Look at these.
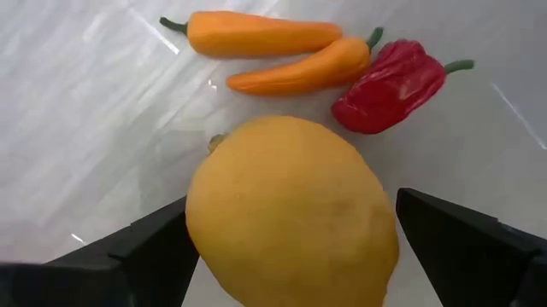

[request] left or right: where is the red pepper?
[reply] right
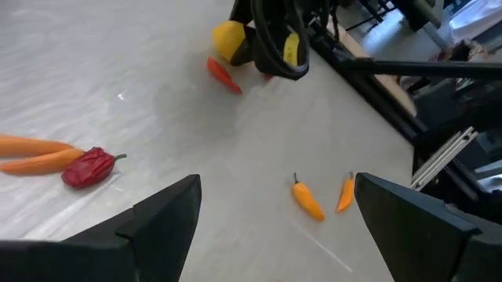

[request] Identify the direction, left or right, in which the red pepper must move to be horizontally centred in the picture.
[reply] right
